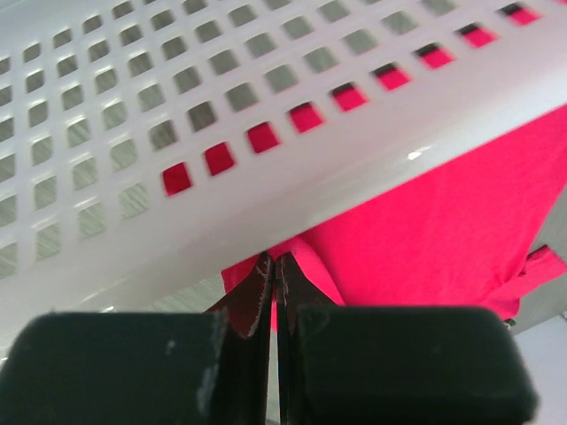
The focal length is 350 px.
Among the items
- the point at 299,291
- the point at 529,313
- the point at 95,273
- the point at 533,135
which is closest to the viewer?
the point at 95,273

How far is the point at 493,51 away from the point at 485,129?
0.02 meters

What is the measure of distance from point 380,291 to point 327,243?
128 mm

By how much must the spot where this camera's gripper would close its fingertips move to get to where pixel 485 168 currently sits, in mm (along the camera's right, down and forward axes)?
(177, -58, 147)

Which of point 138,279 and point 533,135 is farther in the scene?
point 533,135

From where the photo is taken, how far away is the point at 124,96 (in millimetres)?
89

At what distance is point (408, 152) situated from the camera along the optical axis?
7.1cm

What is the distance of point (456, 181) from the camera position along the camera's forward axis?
0.981 ft

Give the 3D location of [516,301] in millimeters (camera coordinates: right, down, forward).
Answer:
(366, 138, 544)

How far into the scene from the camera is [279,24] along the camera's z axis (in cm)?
9.0

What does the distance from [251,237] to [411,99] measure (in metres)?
0.04

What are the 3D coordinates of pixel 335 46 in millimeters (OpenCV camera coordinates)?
(12, -40, 83)

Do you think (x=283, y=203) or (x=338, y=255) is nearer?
(x=283, y=203)

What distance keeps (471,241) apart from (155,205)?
379mm

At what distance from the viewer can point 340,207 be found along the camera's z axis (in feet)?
0.24

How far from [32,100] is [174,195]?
58 millimetres

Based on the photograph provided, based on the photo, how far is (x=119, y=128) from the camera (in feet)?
0.28

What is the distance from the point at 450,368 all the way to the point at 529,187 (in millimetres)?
378

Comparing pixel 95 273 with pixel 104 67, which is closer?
pixel 95 273

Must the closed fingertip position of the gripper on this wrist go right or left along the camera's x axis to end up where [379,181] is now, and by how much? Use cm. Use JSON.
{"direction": "right", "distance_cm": 2.3}

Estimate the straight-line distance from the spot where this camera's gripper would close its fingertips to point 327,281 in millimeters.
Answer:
162

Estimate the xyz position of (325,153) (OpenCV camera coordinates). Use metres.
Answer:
(0.008, -0.013, 0.072)

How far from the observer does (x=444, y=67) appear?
0.07 metres

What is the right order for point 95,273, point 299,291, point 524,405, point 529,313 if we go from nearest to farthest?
point 524,405 < point 95,273 < point 299,291 < point 529,313

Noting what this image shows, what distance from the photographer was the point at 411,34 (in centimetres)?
7.9

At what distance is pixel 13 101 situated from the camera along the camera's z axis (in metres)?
0.10

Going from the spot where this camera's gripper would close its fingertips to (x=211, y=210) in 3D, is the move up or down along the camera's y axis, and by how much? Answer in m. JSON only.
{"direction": "up", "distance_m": 0.019}
